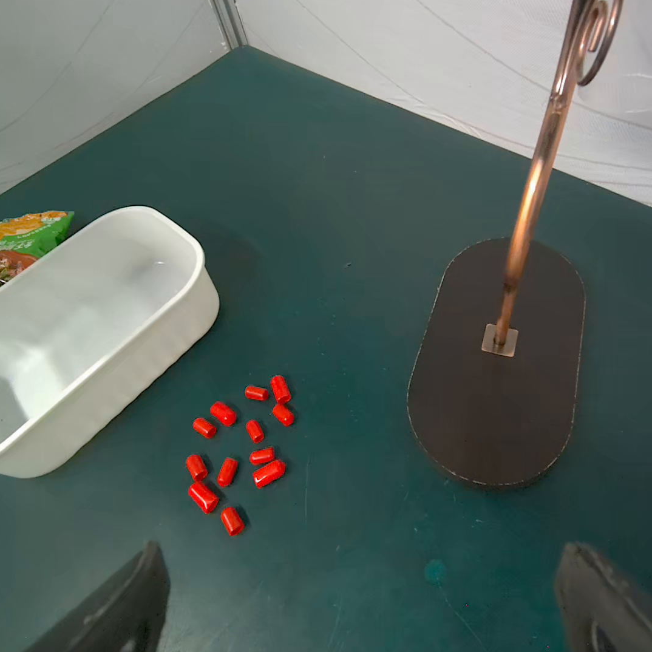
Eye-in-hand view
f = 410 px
the curled metal hook stand seen at (590,27) in-plane gripper correction: Right by 10 cm, up by 12 cm
the curled metal hook stand seen at (590,27) ahead of fingertips along the tool axis: 15 cm
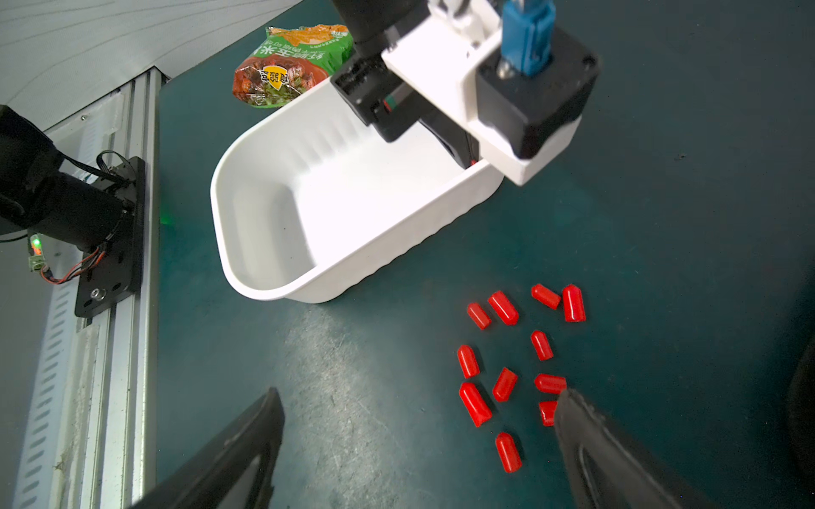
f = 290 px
the white storage box seen at (327,198) ahead of fingertips along the tool axis: 23 cm
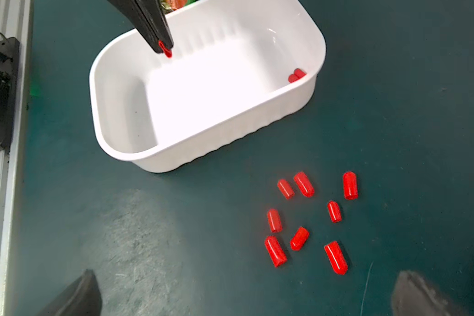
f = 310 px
the white storage box seen at (174,107) ahead of fingertips along the tool axis: 30 cm
